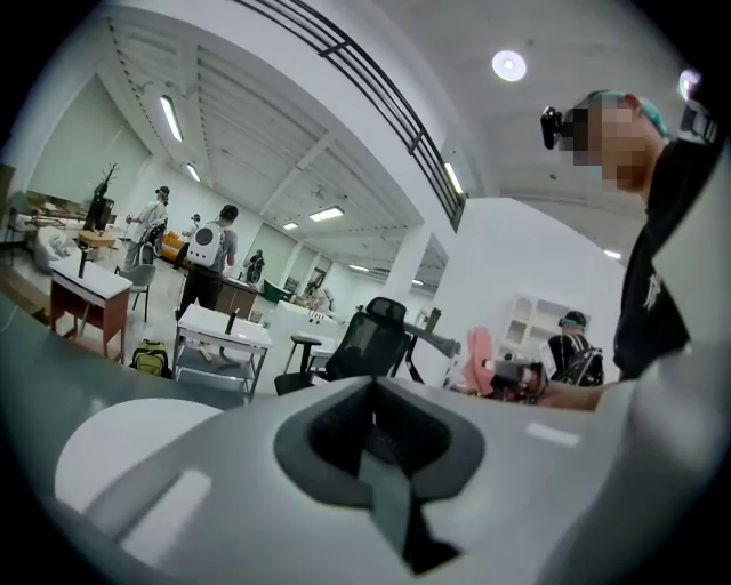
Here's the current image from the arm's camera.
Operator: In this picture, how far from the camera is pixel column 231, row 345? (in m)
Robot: 1.030 m
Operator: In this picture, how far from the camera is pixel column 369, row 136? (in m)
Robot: 1.313 m
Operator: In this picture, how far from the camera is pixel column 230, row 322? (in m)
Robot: 1.029 m
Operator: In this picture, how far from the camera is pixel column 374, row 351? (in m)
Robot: 1.238 m
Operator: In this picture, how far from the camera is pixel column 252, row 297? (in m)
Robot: 2.900 m
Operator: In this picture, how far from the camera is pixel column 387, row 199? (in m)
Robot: 2.404 m
